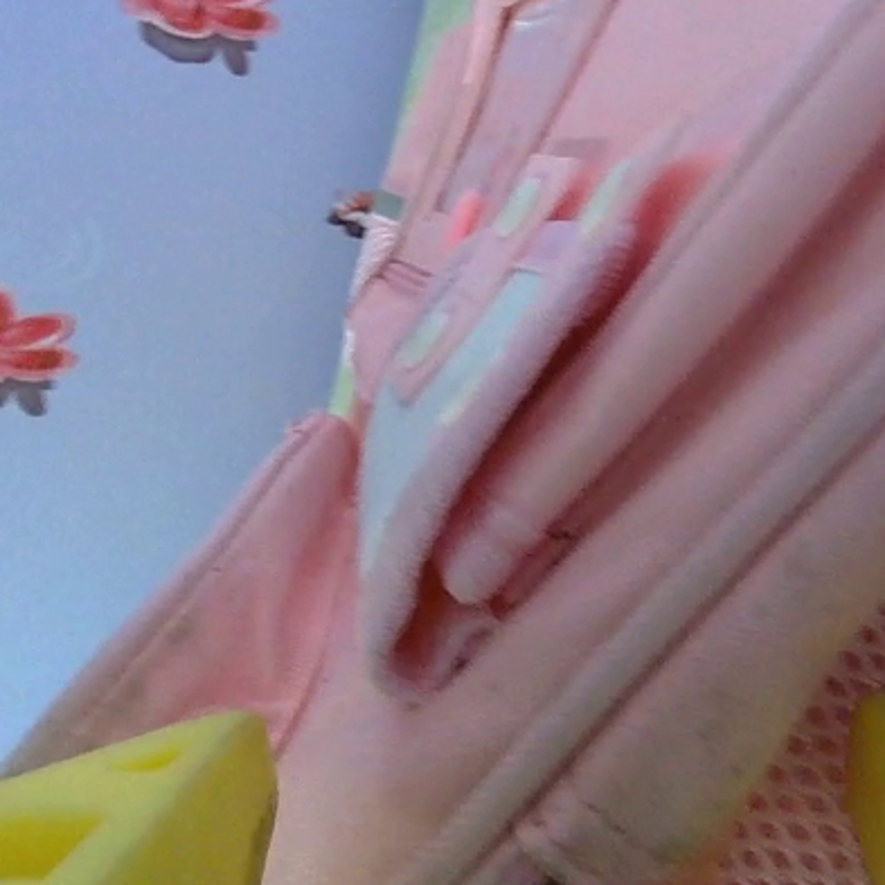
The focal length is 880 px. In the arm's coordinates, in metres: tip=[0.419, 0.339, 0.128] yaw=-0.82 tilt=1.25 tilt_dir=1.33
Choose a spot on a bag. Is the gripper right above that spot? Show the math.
Bag: pixel (787, 309)
Spot straight below the gripper: (558, 743)
Gap right in the image: about 0.031 m
Gap up in the image: about 0.041 m
Image right, in the arm's axes = (cos(yaw), sin(yaw)) = (cos(-0.82), sin(-0.82)) = (0.682, -0.731)
Image up, in the arm's axes = (-sin(yaw), cos(yaw)) = (0.731, 0.682)
Move = gap right * image right + gap up * image up = 0.031 * (0.682, -0.731) + 0.041 * (0.731, 0.682) = (0.051, 0.005) m
New position = tip + move = (0.419, 0.339) + (0.051, 0.005) = (0.470, 0.344) m
Distance to move = sqrt(0.051^2 + 0.005^2) = 0.051 m
Lined up (within 0.02 m)? 0.051 >= 0.02, so no
